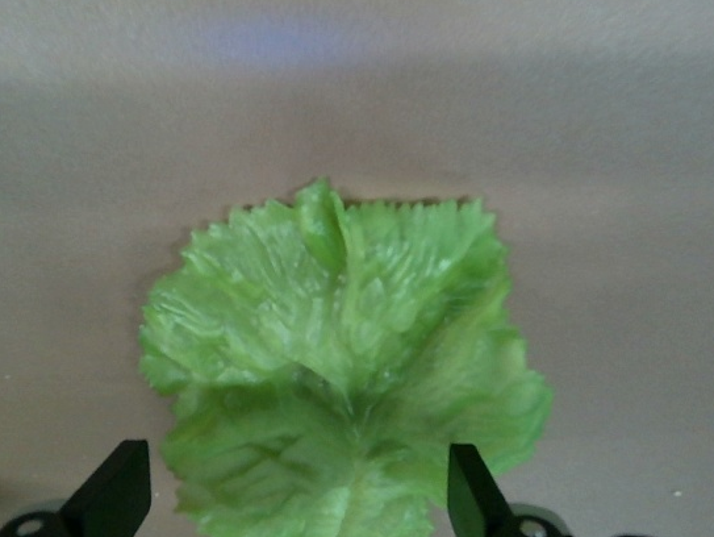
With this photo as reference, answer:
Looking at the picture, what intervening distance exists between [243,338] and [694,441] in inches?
6.25

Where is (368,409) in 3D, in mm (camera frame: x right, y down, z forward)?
(3, 43, 154)

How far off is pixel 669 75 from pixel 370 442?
0.13m

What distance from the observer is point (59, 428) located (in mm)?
165

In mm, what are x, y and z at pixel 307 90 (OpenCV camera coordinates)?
(-13, -45, 127)

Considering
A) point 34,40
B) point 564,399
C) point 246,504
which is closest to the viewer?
point 34,40

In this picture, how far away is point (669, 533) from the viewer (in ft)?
0.65

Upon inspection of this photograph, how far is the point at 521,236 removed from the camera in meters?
0.15

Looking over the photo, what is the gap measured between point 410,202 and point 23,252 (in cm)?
11.0

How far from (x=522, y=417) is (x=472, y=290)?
0.04m

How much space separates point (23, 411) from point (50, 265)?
0.183ft

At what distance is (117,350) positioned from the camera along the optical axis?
15.4cm

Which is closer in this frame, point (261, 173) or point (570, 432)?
point (261, 173)

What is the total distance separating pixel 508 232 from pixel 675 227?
48mm

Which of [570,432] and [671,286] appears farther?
[570,432]

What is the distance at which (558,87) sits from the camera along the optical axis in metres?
0.13

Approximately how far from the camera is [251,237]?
138 mm

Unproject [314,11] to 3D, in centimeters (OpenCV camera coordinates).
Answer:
(-1.0, -6.1, 12.1)

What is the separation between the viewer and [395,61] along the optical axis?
0.413ft

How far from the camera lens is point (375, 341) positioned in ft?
0.47

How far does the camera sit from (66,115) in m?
0.13

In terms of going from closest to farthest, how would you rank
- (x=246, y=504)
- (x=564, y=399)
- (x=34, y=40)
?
(x=34, y=40), (x=246, y=504), (x=564, y=399)
